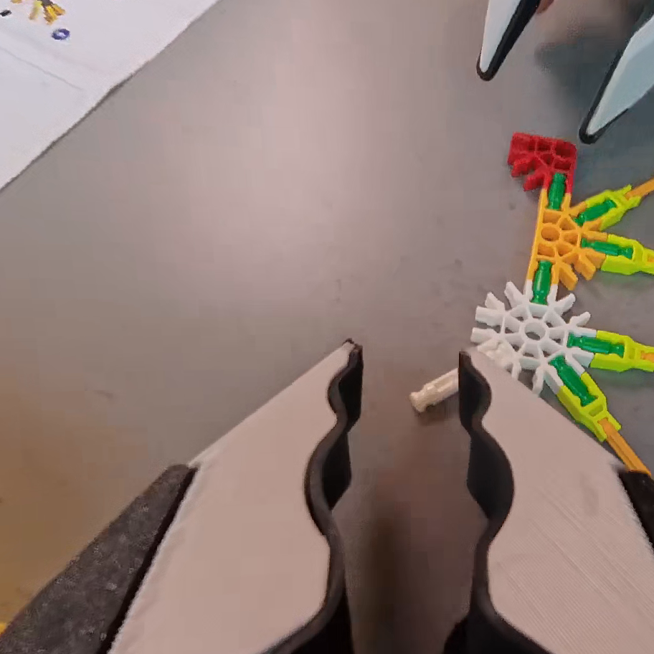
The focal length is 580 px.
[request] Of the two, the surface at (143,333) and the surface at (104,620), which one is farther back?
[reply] surface at (143,333)
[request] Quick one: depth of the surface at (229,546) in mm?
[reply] 80
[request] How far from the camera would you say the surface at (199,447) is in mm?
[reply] 169
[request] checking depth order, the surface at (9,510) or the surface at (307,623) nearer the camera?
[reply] surface at (307,623)
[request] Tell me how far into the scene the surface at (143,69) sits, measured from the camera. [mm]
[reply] 253
